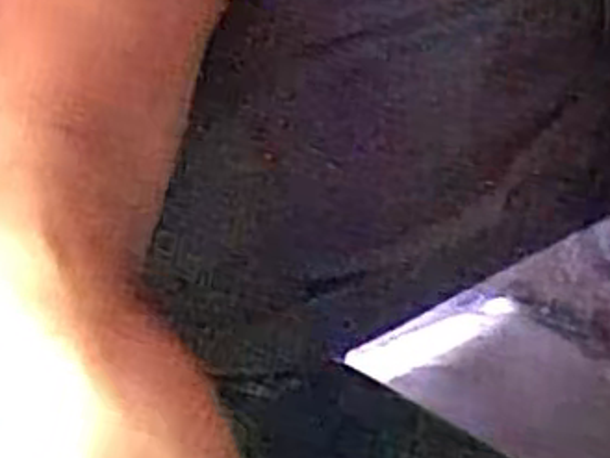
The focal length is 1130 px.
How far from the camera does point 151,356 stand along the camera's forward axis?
0.279 m

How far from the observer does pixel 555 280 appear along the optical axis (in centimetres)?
64.4

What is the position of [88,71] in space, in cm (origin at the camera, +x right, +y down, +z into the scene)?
(-5.9, -4.3, 30.9)

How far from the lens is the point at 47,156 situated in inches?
11.59

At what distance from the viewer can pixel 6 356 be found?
293mm

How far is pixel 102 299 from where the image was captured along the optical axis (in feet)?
0.925

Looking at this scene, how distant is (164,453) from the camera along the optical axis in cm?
27.0

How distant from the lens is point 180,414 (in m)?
0.276

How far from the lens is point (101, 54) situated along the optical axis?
0.312 meters

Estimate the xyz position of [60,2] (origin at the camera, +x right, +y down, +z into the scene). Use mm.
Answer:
(-68, -63, 314)

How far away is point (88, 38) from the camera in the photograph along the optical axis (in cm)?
31.2
